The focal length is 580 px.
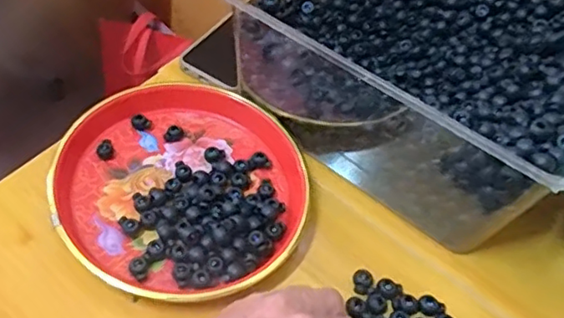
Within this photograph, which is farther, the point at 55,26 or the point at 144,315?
the point at 55,26

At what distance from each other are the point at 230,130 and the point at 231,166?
4.5 cm

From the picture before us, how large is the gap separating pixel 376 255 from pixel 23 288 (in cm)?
28.8

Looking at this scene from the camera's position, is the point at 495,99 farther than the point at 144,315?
Yes

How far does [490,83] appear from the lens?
551 mm

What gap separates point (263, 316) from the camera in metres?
0.389

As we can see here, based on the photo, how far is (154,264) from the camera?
469 millimetres

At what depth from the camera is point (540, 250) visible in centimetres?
54.8

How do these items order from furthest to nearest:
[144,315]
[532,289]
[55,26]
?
[55,26] > [532,289] > [144,315]

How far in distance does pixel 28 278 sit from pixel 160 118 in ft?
0.622

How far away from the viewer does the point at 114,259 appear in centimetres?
46.9

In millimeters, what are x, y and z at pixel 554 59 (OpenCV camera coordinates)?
(228, -87, 537)

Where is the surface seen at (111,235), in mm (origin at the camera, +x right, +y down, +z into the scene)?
(-144, 64, 483)

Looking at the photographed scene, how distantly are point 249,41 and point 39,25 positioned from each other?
0.630 metres

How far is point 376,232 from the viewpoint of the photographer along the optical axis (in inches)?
20.76

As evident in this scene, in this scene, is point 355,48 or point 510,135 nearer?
point 510,135

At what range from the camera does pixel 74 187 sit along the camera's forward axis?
0.498 m

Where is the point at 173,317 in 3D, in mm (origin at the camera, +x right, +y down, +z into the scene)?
(-84, 119, 448)

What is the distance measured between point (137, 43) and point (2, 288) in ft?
1.778

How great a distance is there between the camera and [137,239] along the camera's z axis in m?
0.479

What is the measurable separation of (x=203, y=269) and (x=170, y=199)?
68 mm

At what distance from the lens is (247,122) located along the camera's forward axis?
22.24 inches

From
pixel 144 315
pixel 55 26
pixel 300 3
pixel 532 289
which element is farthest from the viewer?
pixel 55 26
